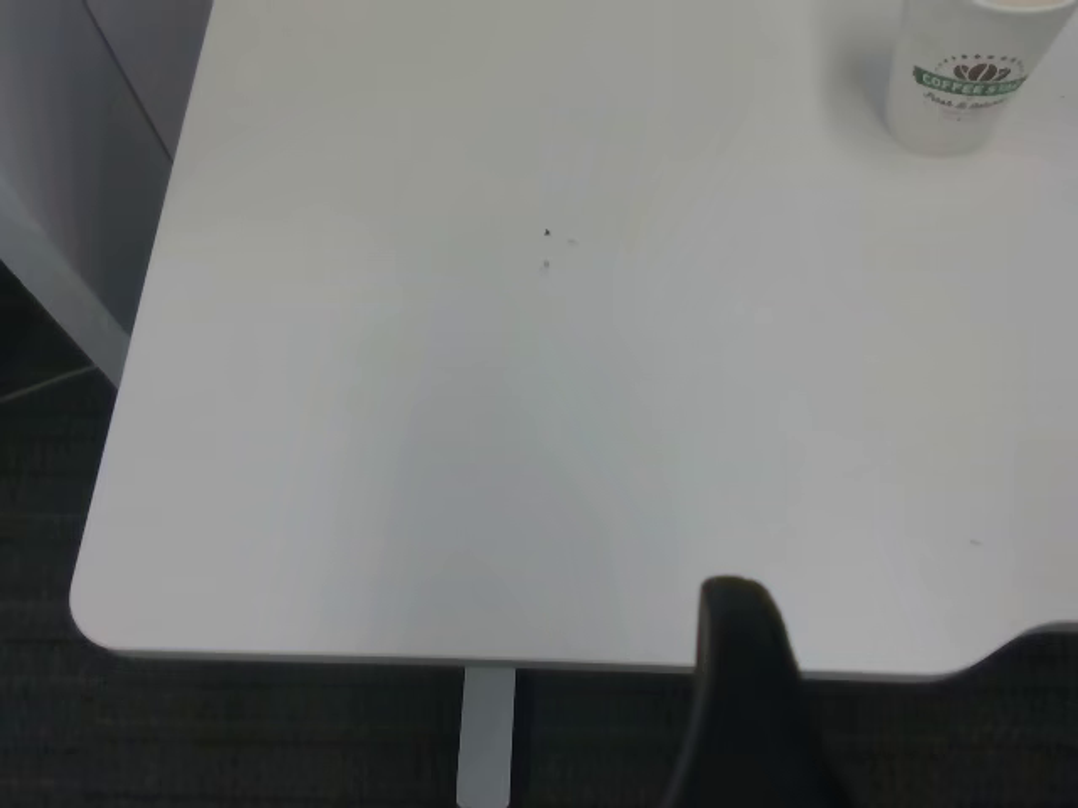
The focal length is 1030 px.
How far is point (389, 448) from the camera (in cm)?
52.4
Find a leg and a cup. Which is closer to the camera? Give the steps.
Leg: pixel (484, 761), depth ≈ 130.0 cm
Cup: pixel (967, 54), depth ≈ 50.6 cm
Depths: 50.6 < 130.0
Closer: cup
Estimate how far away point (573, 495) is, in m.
0.508
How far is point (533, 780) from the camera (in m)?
1.307
